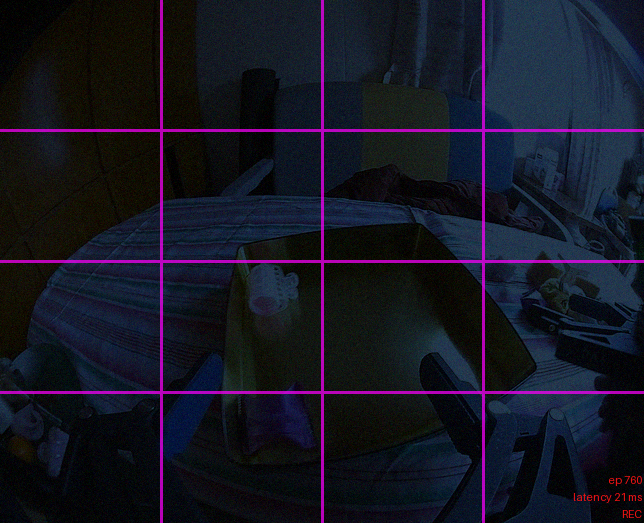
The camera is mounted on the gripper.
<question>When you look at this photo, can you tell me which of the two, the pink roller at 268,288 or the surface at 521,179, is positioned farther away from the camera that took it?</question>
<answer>surface at 521,179</answer>
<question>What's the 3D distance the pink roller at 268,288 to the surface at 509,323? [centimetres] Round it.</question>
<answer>27</answer>
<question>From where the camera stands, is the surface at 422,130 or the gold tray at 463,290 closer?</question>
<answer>gold tray at 463,290</answer>
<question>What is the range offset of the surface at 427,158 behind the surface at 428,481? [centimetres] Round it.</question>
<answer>74</answer>
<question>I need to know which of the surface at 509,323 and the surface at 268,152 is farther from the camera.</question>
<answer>surface at 268,152</answer>
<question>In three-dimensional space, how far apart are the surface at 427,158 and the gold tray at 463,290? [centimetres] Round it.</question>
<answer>84</answer>
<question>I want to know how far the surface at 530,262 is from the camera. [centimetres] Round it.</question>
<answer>38</answer>
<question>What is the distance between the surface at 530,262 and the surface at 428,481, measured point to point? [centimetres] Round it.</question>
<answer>47</answer>
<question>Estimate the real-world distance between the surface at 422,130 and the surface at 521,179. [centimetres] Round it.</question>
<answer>70</answer>
